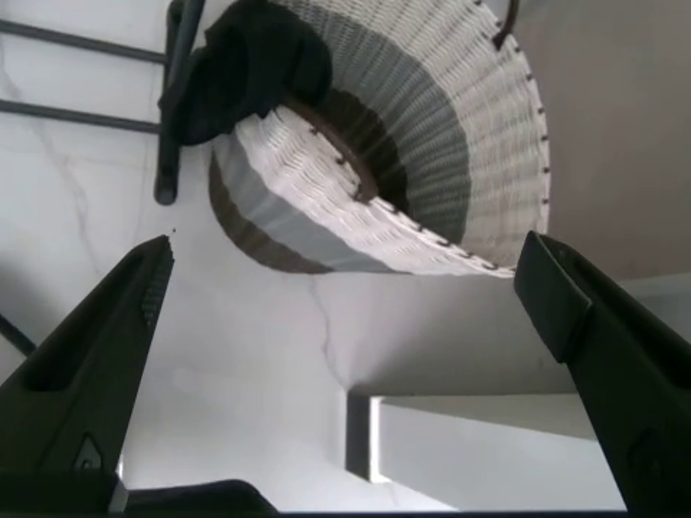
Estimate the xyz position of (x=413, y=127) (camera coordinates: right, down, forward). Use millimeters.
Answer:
(115, -226, 811)

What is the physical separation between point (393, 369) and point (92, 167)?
0.70m

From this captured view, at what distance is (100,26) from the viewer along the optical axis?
2.710 ft

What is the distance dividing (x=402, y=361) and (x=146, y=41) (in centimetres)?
82.6

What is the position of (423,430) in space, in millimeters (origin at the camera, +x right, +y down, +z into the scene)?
(120, 268, 733)

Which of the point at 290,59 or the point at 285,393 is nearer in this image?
the point at 290,59

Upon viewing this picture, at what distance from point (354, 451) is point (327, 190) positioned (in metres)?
0.60

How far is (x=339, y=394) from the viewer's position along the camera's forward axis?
0.93 meters

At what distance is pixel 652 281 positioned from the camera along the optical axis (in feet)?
3.39

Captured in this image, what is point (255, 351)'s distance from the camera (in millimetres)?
864

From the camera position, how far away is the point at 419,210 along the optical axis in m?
0.84

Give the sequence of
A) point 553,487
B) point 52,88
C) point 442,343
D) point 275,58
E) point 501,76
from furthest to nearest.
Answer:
point 442,343
point 52,88
point 501,76
point 553,487
point 275,58

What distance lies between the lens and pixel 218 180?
0.76 m

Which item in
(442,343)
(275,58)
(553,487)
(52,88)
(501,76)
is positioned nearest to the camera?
(275,58)

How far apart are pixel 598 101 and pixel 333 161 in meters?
0.95

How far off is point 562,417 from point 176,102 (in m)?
0.66

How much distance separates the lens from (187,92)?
1.467 feet

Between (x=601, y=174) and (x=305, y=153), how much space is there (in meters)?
0.91

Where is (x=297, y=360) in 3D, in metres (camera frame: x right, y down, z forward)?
(-0.095, 0.197, 0.899)

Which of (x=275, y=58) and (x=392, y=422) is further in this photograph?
(x=392, y=422)

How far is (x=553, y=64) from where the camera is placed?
1248 mm

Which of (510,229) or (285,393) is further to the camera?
(285,393)

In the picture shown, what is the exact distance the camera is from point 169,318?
802 millimetres
